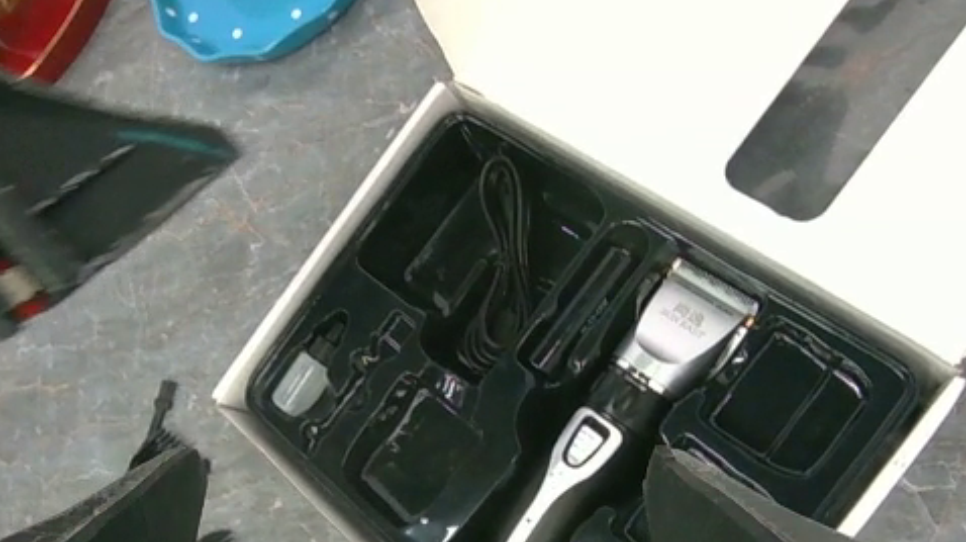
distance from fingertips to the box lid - 30.1 cm.
